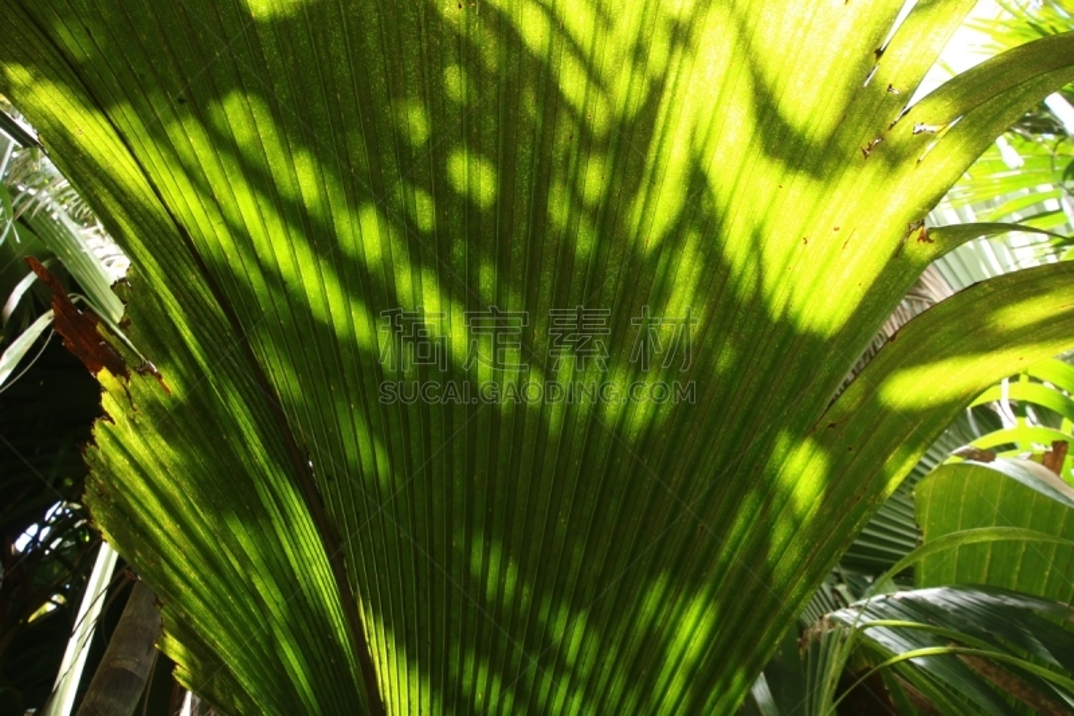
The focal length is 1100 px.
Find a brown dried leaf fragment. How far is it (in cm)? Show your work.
Pixel: (79, 328)
Edges: (27, 257), (126, 378)
Size in the image = sqrt((126 - 27)^2 + (378 - 257)^2) = 156 px
Actual size: about 20.0 cm
Depth = focal length * actual size / size in the image = 1100 * 20.0 / 156 = 141.0 cm
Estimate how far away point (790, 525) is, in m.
1.29
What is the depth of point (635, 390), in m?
1.24
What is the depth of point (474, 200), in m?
1.15
